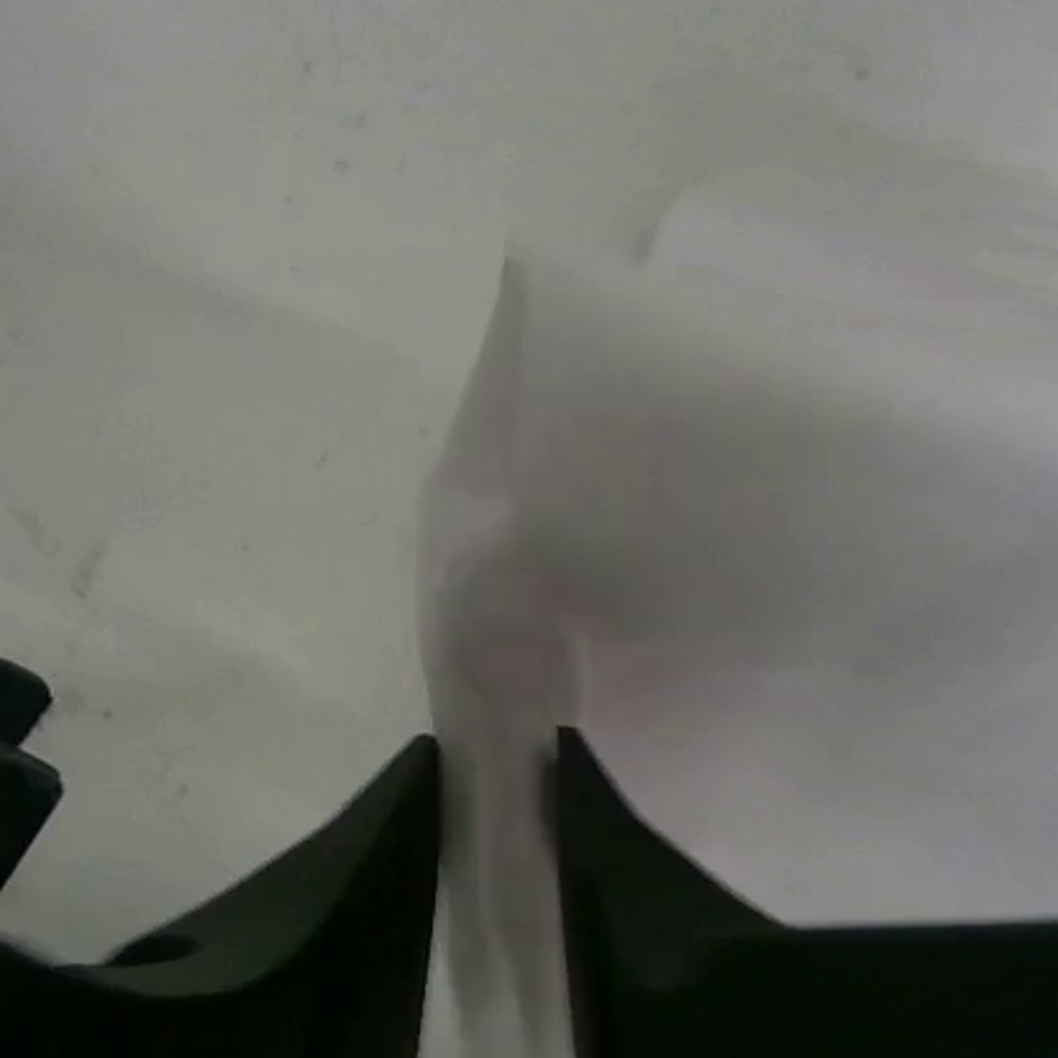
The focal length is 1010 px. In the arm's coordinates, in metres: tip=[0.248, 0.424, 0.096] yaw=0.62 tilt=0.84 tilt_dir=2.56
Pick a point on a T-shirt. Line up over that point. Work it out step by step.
T-shirt: pixel (731, 513)
Where the gripper would land: (632, 682)
Error right in the picture ≈ 0.021 m
Error up in the picture ≈ 0.035 m
Picture right, in the arm's axes = (cos(yaw), sin(yaw)) = (cos(0.62), sin(0.62)) = (0.814, 0.581)
Picture up, in the arm's axes = (-sin(yaw), cos(yaw)) = (-0.581, 0.814)
Move = error right · picture right + error up · picture up = 0.021 · (0.814, 0.581) + 0.035 · (-0.581, 0.814) = (-0.003, 0.041) m
New position = tip + move = (0.248, 0.424) + (-0.003, 0.041) = (0.245, 0.465) m
Distance to move = √((-0.003)² + 0.041²) = 0.041 m
Lined up before moving (within 0.02 m)? 0.041 ≥ 0.02, so no
